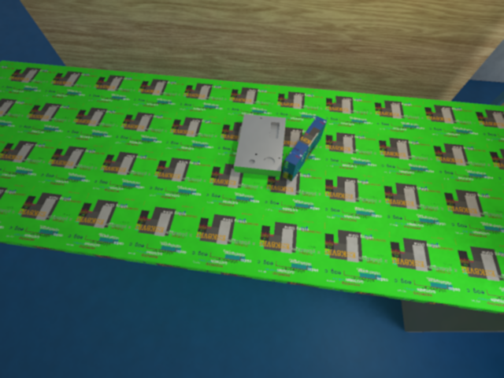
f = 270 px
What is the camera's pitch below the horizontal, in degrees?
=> approx. 62 deg
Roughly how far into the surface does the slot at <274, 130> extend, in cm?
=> approx. 1.0 centimeters
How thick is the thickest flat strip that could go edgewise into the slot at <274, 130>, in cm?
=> approx. 2.5 centimeters
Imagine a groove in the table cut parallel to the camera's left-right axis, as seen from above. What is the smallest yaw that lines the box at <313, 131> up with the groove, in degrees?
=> approx. 56 deg
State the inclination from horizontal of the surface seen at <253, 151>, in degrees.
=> approx. 1 deg
